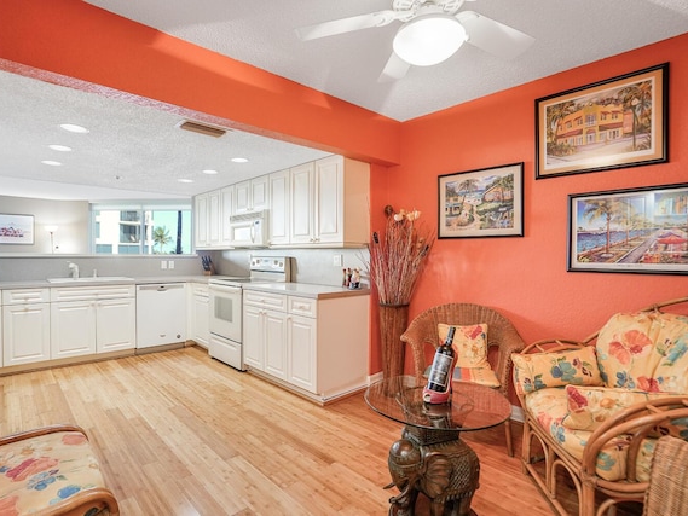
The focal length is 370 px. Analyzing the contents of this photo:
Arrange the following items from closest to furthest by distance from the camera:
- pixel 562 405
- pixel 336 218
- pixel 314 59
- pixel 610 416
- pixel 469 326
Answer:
pixel 610 416
pixel 562 405
pixel 314 59
pixel 469 326
pixel 336 218

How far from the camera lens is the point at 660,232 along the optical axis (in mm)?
2159

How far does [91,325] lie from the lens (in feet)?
13.4

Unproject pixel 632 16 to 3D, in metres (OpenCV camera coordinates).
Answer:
(1.47, -1.23, 1.92)

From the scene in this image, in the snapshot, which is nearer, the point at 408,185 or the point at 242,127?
the point at 242,127

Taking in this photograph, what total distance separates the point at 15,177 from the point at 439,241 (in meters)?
5.18

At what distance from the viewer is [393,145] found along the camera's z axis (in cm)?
339

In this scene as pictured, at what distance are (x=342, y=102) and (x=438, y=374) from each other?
2158 mm

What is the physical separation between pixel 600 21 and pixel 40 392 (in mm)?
4965

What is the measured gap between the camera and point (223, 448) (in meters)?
2.35

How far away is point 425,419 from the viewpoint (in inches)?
63.0

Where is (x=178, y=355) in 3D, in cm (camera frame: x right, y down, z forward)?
(-208, 123, 451)

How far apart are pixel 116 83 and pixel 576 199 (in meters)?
2.78

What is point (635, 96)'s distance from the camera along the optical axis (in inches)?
87.7

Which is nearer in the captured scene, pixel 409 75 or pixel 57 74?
pixel 57 74

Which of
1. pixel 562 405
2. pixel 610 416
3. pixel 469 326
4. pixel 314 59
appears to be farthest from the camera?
pixel 469 326

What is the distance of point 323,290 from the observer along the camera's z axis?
3.31 m

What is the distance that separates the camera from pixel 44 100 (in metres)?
2.28

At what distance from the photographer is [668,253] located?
84.0 inches

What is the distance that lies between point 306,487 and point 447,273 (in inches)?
75.6

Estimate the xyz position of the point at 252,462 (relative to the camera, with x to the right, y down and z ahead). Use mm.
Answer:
(-562, 1243, 2203)

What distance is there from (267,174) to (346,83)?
1.84m

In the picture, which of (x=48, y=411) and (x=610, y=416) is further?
(x=48, y=411)
